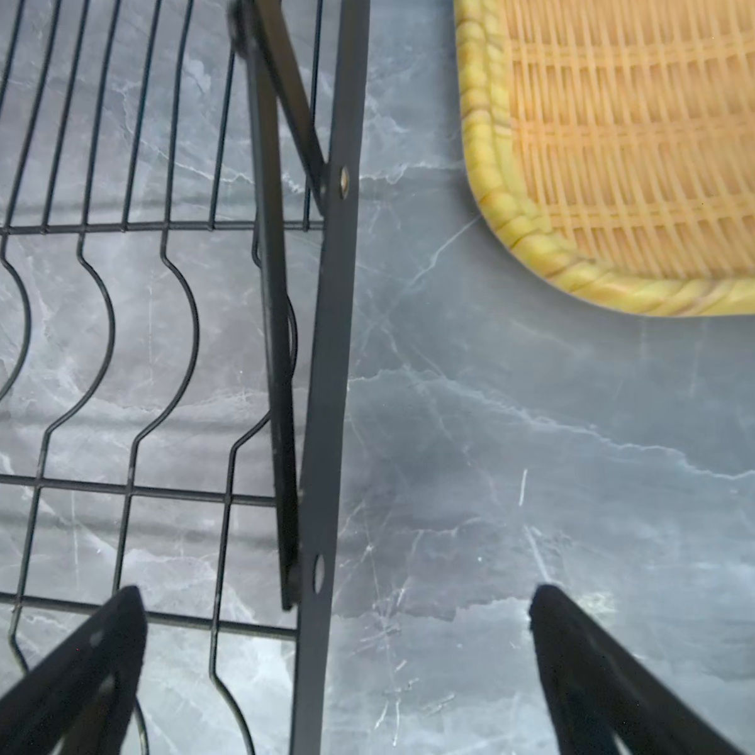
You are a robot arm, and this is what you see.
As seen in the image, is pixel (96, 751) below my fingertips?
Yes.
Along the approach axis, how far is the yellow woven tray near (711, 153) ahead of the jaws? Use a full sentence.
The approach-axis offset between the TCP and the yellow woven tray is 10.5 centimetres.
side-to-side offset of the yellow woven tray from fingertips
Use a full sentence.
The arm's lateral step to align the jaws with the yellow woven tray is 13.1 centimetres to the right.
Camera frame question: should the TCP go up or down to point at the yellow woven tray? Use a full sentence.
For the fingers to point right at the yellow woven tray, the wrist-cam view says move up.
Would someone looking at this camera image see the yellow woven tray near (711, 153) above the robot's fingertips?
Yes.
